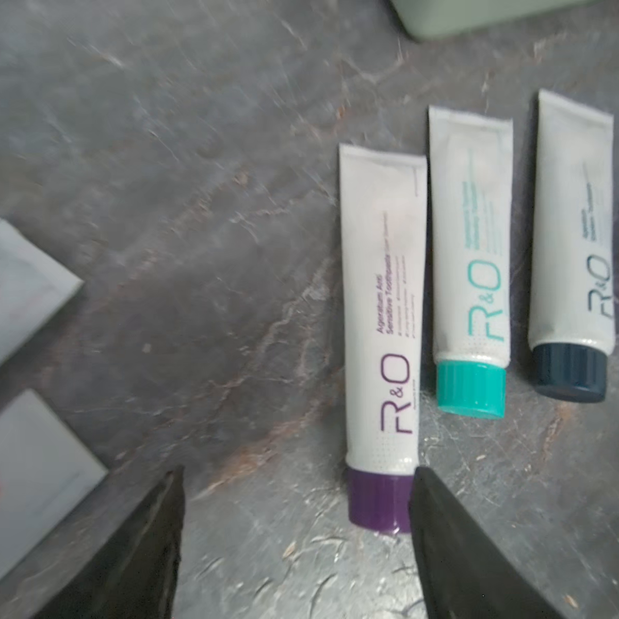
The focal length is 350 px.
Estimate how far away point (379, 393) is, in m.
0.137
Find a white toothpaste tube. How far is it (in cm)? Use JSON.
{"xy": [384, 179], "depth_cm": 17.7}
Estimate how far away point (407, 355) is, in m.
0.142
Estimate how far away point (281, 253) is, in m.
0.171
